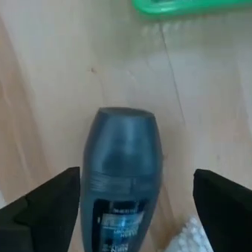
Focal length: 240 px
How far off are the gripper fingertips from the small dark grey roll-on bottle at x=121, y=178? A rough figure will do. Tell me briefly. My estimate: 2 cm.
